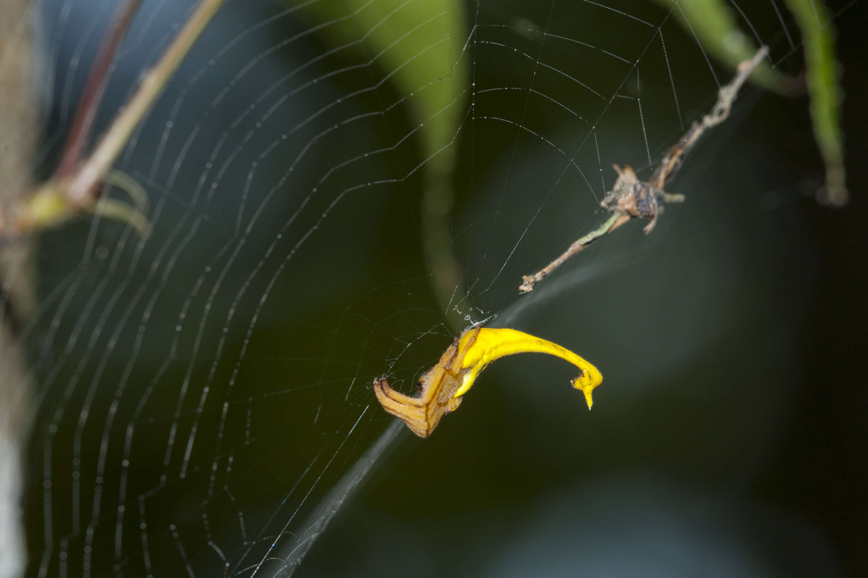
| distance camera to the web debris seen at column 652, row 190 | 9.1 centimeters |
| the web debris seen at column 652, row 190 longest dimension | 5.0 centimeters |
